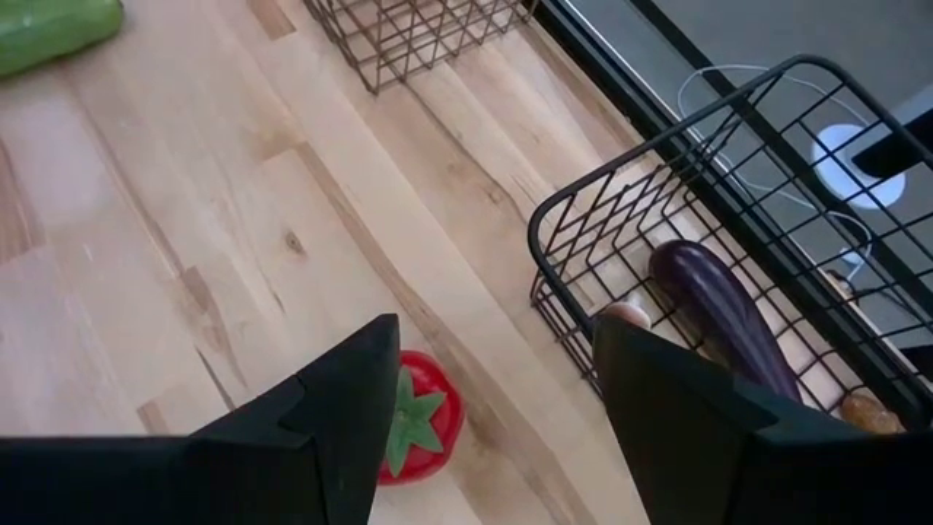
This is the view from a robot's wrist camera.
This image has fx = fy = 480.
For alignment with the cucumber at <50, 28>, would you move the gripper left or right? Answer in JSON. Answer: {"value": "left"}
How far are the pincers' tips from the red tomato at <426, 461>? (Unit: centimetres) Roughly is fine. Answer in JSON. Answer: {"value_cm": 15}
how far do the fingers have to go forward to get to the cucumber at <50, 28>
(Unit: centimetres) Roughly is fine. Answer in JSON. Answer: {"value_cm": 27}
